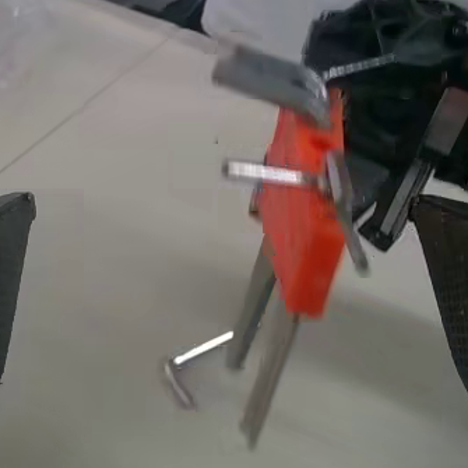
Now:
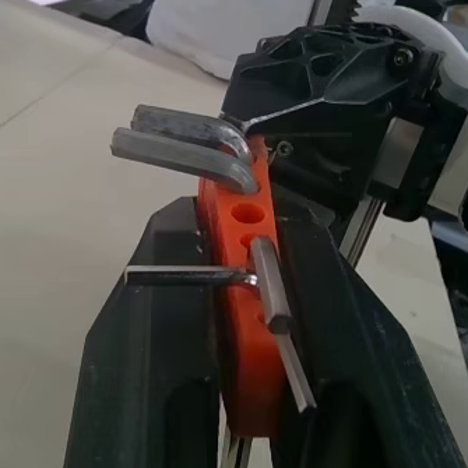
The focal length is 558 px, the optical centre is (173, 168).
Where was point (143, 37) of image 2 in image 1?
[198, 27]
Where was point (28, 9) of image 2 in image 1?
[87, 2]
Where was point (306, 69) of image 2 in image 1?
moved
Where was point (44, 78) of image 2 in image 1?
[107, 71]
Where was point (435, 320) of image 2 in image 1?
out of view
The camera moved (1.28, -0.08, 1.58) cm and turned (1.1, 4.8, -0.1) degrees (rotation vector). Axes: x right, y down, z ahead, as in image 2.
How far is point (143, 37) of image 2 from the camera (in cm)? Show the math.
In image 1: (198, 27)
Lens distortion: small
Corrected for the turn = (198, 27) rotated by (-1.1, -4.8, 0.1) degrees = (151, 38)
Parallax in x = 151 - 143 = 8 px, too small to triangulate
Depth by eye ≈ 87.7 cm
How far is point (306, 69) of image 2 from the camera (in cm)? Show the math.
In image 1: it moved, so can't triangulate
Depth by eye ≈ 11.3 cm
